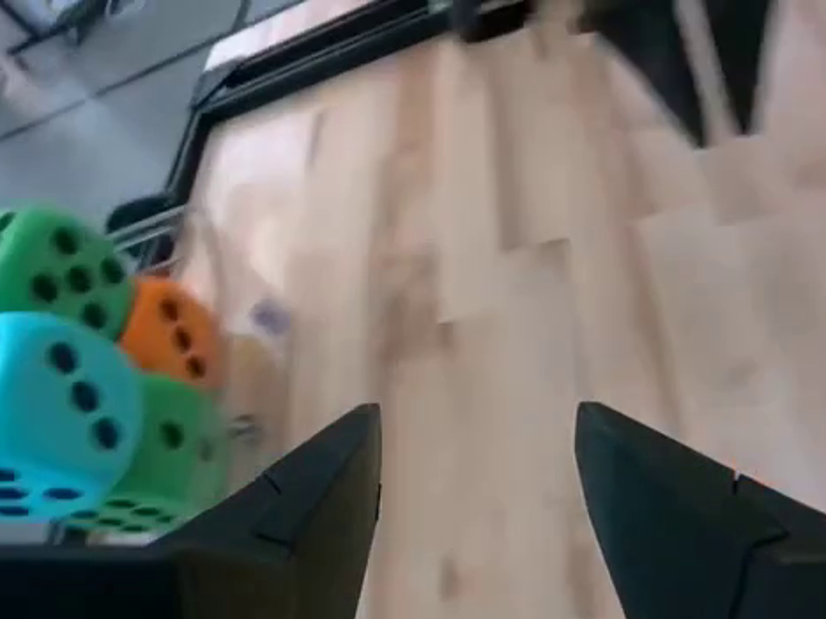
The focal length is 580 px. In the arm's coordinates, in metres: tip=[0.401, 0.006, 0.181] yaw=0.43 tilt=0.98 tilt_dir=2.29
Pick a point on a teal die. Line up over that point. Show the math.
Teal die: pixel (9, 435)
Where the gripper would land: (621, 580)
Error right in the picture ~ -0.226 m
Error up in the picture ~ 0.047 m
Picture right, in the arm's axes = (cos(yaw), sin(yaw)) = (cos(0.43), sin(0.43)) = (0.909, 0.417)
Picture up, in the arm's axes = (-sin(yaw), cos(yaw)) = (-0.417, 0.909)
Move = error right * picture right + error up * picture up = -0.226 * (0.909, 0.417) + 0.047 * (-0.417, 0.909) = (-0.225, -0.052) m
New position = tip + move = (0.401, 0.006) + (-0.225, -0.052) = (0.176, -0.046) m
Length of the move = sqrt((-0.225)**2 + (-0.052)**2) = 0.231 m
Lined up before the move (within 0.02 m)? 0.231 >= 0.02, so no
